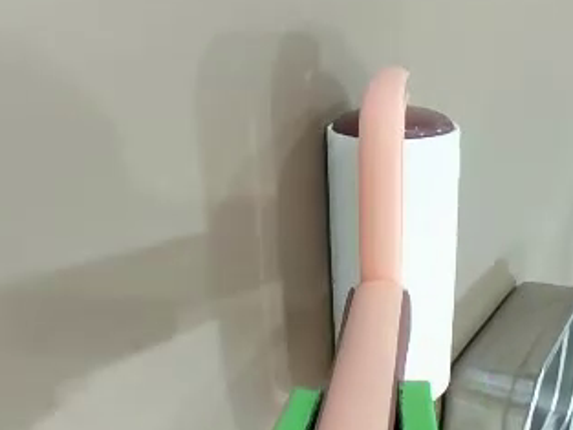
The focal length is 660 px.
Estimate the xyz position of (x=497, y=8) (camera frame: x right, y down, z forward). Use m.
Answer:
(0.120, -0.121, 0.361)

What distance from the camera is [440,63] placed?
304 mm

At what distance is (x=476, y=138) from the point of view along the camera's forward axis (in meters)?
0.362

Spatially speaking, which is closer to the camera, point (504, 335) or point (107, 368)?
point (107, 368)

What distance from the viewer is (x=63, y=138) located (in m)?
0.141

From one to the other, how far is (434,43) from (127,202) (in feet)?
0.617

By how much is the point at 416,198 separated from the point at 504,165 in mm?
233

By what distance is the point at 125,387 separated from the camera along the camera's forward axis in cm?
16.7

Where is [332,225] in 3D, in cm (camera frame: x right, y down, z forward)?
(1.6, 0.4, 23.1)

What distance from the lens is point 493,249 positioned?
417 millimetres

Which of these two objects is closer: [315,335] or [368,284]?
[368,284]

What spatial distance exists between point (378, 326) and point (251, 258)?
5.5cm

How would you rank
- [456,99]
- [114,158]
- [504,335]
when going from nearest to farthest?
[114,158] < [456,99] < [504,335]

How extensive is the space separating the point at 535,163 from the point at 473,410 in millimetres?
211

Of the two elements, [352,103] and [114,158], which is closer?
[114,158]

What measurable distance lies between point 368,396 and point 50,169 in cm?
8.5

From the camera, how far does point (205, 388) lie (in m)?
0.195

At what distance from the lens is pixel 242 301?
8.07 inches

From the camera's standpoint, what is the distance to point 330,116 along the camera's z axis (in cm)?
23.1

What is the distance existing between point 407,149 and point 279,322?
2.87 inches

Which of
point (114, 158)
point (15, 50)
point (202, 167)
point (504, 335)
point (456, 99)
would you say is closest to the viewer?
point (15, 50)

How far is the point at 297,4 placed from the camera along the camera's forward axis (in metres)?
0.204

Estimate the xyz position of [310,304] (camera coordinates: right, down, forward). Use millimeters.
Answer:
(8, 32, 239)
